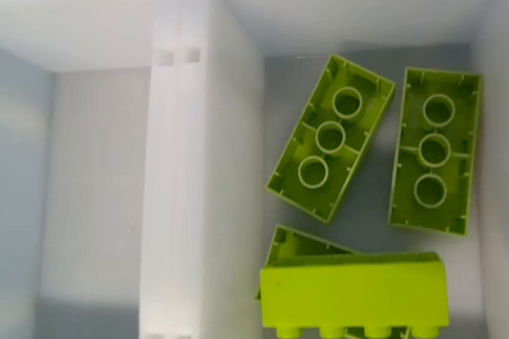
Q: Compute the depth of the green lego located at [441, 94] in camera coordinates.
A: Around 188 mm
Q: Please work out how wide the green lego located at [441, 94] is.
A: Around 31 mm
